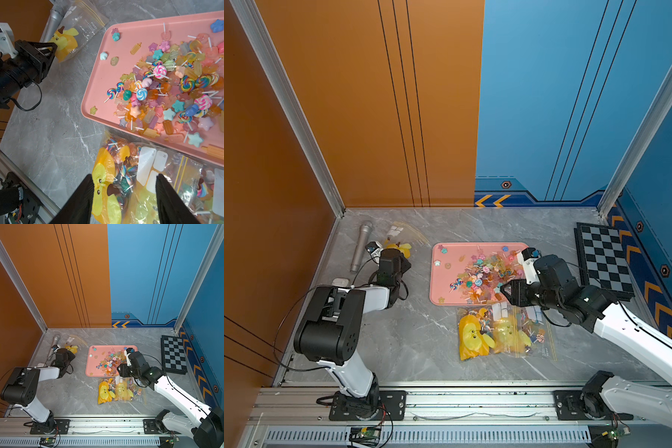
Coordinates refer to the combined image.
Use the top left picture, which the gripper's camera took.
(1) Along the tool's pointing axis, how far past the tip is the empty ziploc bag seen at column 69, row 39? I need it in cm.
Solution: 37.4
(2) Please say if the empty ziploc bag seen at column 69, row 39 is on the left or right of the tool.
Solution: left
